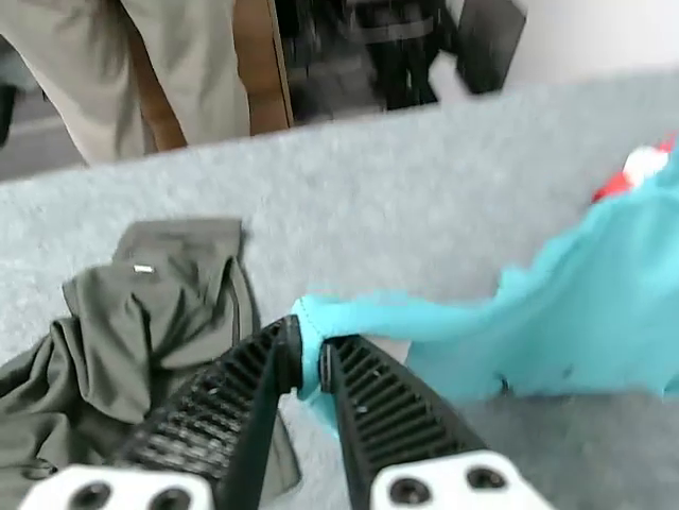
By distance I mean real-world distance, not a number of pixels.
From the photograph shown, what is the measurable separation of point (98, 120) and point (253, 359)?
904mm

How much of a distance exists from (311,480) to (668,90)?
1.833 feet

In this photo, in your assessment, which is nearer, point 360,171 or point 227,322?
point 227,322

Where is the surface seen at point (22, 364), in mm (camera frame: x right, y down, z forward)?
(-237, 91, 377)

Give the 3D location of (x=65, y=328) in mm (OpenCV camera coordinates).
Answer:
(-200, 61, 370)

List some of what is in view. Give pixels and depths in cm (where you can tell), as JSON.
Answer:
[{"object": "teal shirt", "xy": [573, 320]}, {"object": "olive shirt", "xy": [139, 308], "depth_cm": 38.6}]

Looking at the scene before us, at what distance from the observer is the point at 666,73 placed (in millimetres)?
556

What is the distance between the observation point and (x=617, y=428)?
1.186 ft

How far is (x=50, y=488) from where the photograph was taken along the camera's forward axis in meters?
0.070

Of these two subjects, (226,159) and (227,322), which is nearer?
(227,322)

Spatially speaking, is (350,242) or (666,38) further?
(666,38)

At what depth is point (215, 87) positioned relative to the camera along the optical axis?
854 millimetres

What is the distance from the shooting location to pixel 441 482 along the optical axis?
72 millimetres

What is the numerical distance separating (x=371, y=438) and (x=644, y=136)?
555 millimetres

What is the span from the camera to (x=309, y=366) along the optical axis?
123 mm

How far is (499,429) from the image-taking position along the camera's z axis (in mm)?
370

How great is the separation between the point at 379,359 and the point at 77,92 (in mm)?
887

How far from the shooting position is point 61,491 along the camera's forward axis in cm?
6.9
